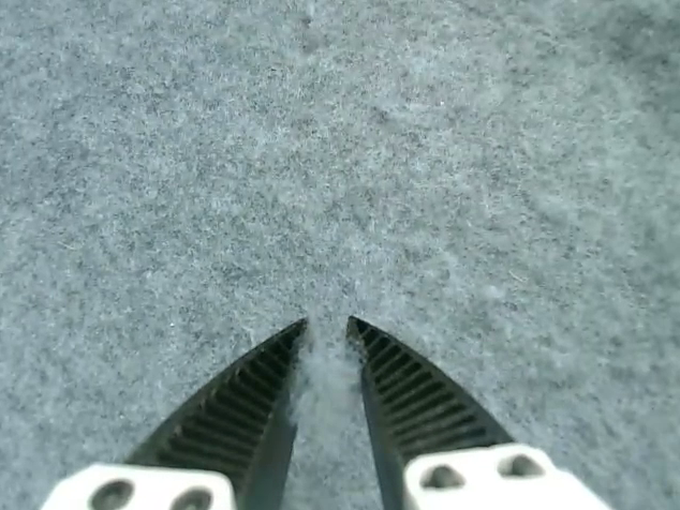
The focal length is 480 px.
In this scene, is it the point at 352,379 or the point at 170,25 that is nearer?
the point at 352,379

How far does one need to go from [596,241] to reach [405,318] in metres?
0.064

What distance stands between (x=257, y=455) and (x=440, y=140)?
12.1 cm

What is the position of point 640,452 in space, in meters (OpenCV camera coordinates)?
(0.084, 0.055, 0.135)

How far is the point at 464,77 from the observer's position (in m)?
0.172

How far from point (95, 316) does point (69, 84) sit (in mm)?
97

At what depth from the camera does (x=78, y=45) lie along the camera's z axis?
20.0cm

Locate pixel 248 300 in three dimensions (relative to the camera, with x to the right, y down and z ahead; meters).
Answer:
(-0.031, 0.015, 0.162)

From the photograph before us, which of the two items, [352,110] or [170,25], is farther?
[170,25]

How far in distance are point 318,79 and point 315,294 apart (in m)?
0.081

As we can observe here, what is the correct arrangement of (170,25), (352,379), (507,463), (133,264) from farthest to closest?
(170,25)
(133,264)
(352,379)
(507,463)

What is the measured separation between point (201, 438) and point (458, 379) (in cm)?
8.4

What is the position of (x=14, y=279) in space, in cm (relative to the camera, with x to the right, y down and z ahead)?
(-11.7, 0.9, 17.5)

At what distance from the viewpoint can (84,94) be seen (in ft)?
0.633

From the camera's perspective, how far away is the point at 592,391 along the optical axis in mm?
140

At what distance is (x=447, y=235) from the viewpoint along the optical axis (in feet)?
0.518

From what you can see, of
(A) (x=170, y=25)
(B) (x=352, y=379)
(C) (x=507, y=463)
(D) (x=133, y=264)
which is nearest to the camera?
(C) (x=507, y=463)

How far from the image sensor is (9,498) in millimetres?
154

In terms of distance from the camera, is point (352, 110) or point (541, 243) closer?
point (541, 243)

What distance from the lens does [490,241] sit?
0.155 m

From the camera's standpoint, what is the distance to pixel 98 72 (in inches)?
7.67

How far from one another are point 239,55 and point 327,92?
0.040 metres

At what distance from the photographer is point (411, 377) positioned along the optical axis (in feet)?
0.354
